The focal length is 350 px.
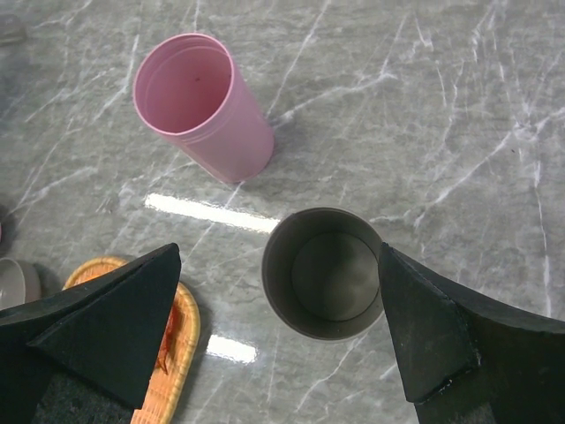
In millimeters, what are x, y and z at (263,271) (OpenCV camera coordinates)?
(-20, 48, 274)

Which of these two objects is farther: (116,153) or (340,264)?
(116,153)

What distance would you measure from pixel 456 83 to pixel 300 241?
0.284 m

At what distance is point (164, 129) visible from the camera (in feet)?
1.218

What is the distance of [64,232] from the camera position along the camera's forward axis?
496 mm

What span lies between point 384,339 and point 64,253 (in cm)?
44.6

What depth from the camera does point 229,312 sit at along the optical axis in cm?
43.0

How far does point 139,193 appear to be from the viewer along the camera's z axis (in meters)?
0.486

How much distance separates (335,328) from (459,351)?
279mm

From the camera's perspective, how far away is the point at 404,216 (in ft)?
1.363

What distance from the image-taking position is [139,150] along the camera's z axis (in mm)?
501

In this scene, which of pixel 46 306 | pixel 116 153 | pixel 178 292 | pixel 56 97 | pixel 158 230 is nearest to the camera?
pixel 46 306

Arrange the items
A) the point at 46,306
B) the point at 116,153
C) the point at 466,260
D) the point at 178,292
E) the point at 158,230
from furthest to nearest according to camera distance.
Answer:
1. the point at 116,153
2. the point at 158,230
3. the point at 178,292
4. the point at 466,260
5. the point at 46,306

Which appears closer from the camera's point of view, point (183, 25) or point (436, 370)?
point (436, 370)

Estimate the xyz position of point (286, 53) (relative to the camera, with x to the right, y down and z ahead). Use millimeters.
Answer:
(-4, -222, 490)

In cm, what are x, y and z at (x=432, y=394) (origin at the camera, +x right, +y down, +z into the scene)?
(3.8, 4.9, 9.2)

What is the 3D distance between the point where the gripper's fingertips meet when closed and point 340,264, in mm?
272

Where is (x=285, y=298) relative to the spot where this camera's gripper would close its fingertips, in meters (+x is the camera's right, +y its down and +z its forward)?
(0.002, 0.067, 0.187)

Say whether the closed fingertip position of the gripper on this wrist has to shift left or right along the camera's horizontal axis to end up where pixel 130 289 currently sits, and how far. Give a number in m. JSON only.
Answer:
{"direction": "left", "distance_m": 0.043}

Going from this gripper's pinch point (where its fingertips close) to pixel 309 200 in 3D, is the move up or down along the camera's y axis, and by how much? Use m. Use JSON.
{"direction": "up", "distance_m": 0.031}

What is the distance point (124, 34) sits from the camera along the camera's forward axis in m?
0.551

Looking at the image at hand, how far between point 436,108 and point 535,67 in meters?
0.128

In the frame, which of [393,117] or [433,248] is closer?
[433,248]

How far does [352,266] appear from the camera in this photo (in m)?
0.406

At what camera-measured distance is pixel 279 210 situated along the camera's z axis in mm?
445

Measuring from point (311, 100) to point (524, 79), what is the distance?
0.265 metres

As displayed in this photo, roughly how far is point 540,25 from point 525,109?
116 mm
